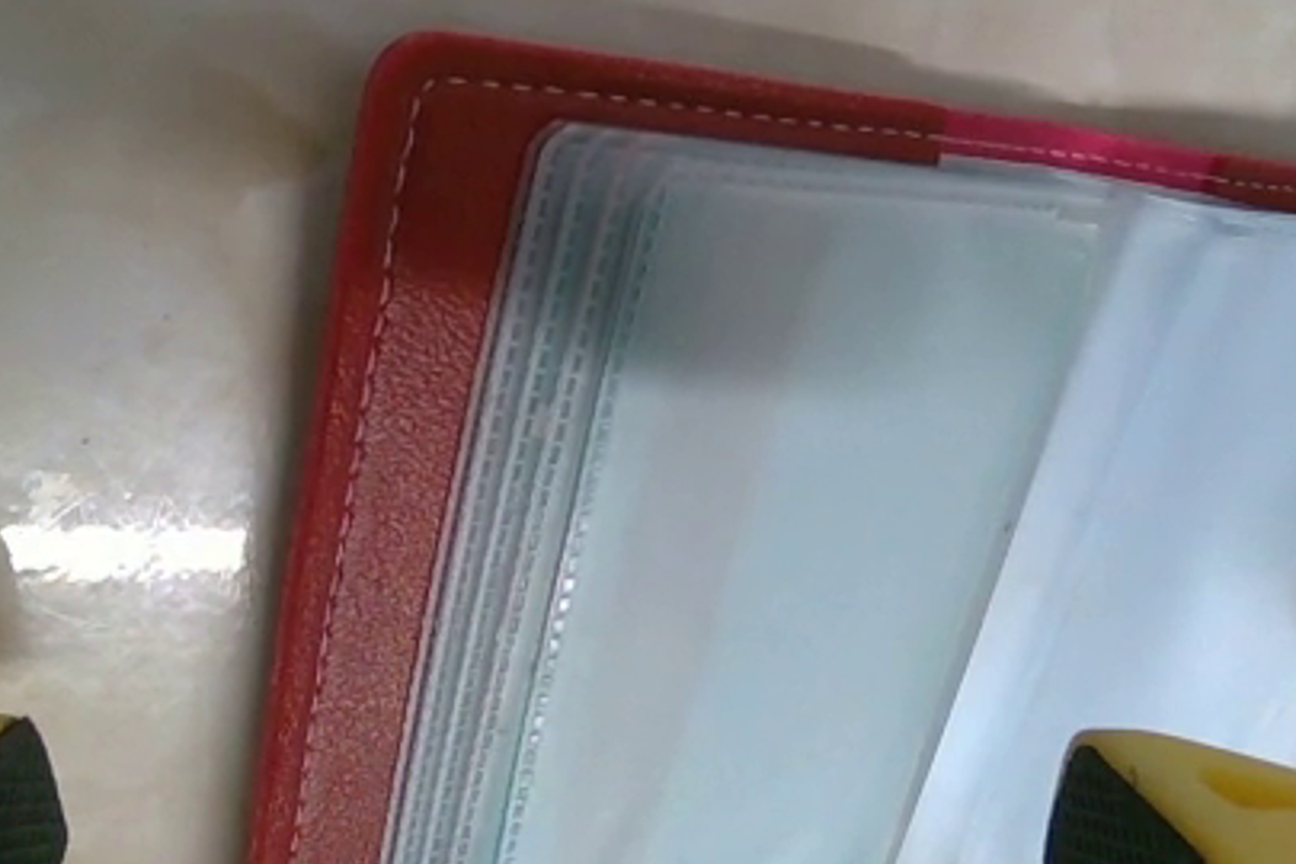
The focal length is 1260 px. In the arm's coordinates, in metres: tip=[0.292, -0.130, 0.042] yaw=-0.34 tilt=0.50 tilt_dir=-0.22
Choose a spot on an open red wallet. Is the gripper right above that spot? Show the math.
Open red wallet: pixel (353, 606)
Where the gripper would land: (437, 632)
Offset right in the picture: about -0.007 m
Offset up in the picture: about 0.004 m
Picture right, in the arm's axes = (cos(yaw), sin(yaw)) = (cos(-0.34), sin(-0.34)) = (0.943, -0.333)
Picture up, in the arm's axes = (-sin(yaw), cos(yaw)) = (0.333, 0.943)
Move = offset right * picture right + offset up * picture up = -0.007 * (0.943, -0.333) + 0.004 * (0.333, 0.943) = (-0.005, 0.006) m
New position = tip + move = (0.292, -0.130) + (-0.005, 0.006) = (0.287, -0.124) m
Length of the move = sqrt((-0.005)^2 + 0.006^2) = 0.008 m
Lined up (within 0.02 m)? 0.008 < 0.02, so yes
